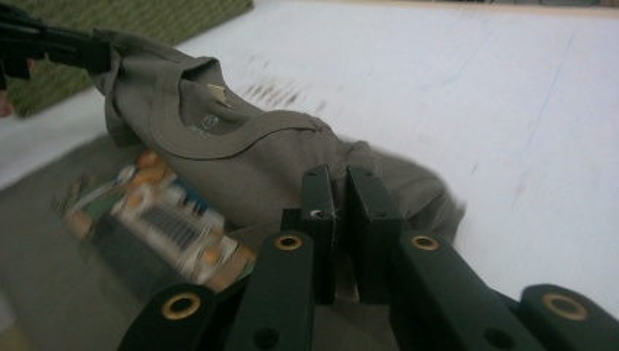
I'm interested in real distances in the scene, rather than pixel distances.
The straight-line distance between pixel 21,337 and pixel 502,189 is 274 millimetres.
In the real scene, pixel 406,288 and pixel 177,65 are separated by 239 millimetres, point to point.
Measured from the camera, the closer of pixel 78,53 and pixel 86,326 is pixel 86,326.
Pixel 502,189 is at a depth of 187 millimetres.
